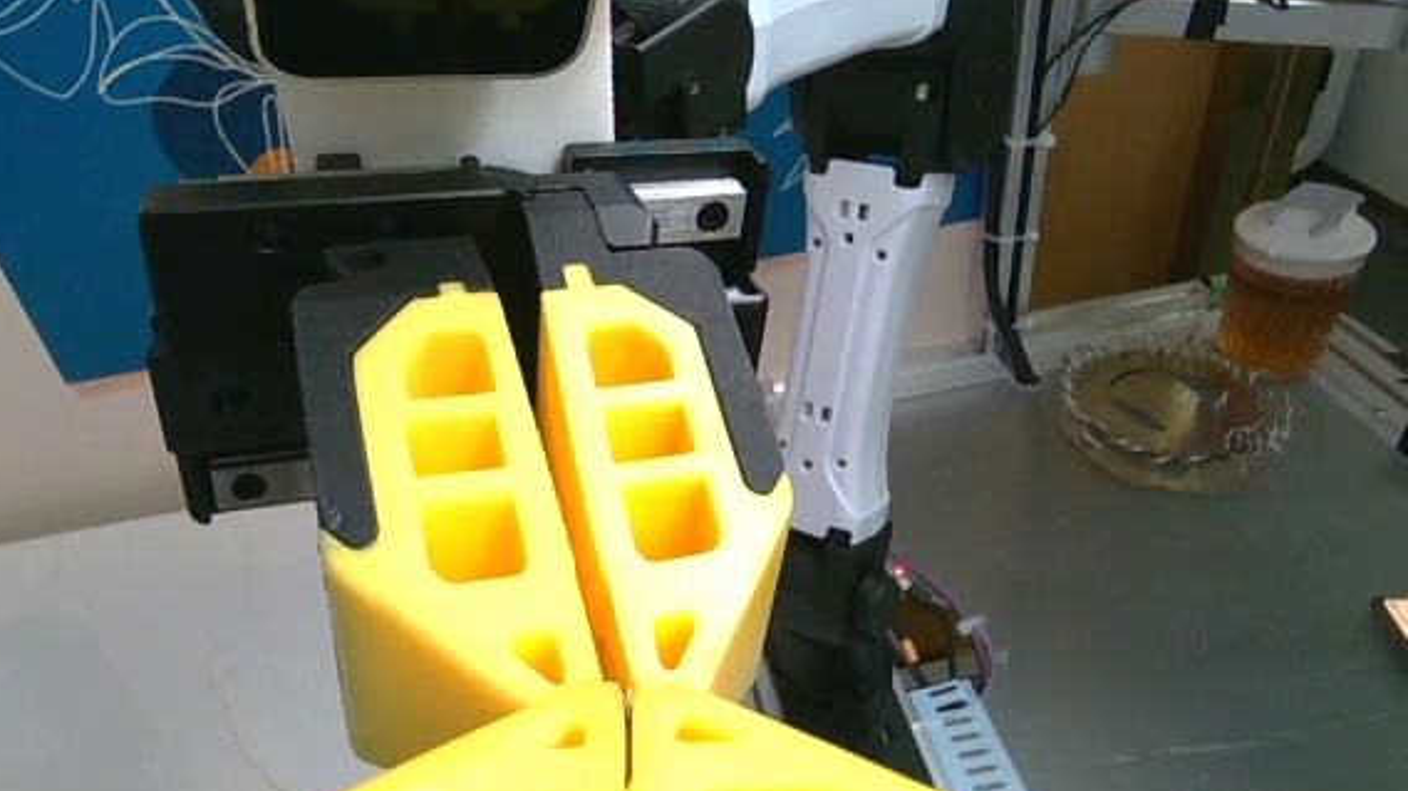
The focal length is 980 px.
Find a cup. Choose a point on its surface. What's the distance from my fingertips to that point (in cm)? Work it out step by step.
Where the fingertips would meet: at (632, 733), depth ≈ 9.4 cm
Cup: at (1300, 249), depth ≈ 72.0 cm
Ahead = object depth - fingertip depth = 72.0 - 9.4 = 62.6 cm
Right of the fingertips ≈ 50.9 cm
Down from the fingertips ≈ -12.5 cm
Total distance = √(ahead² + right² + down²) = √(62.6² + 50.9² + (-12.5)²) = 81.6 cm
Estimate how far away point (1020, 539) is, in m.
0.693
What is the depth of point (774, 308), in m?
0.841
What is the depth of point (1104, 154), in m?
1.011
